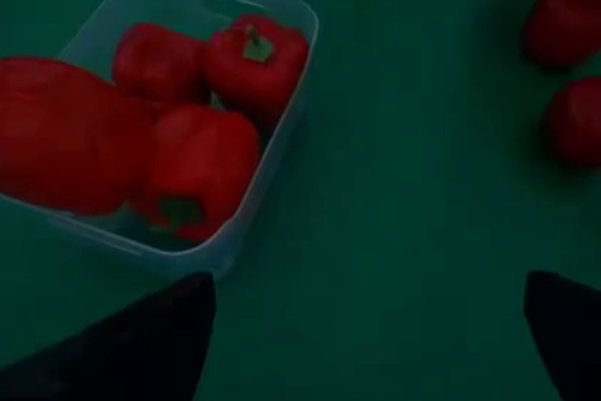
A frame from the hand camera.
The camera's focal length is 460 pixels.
<question>The pepper @ (49, 134) right of the gripper? Format: JSON</question>
<answer>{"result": false}</answer>
<question>How far does the hand need to go straight ahead to be even with the pepper @ (49, 134)? Use cm. Format: JSON</question>
<answer>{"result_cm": 11.8}</answer>
<question>Teleop question: on the wrist feed, do I drive up or down to aim at the pepper @ (49, 134)? Format: JSON</question>
<answer>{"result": "up"}</answer>
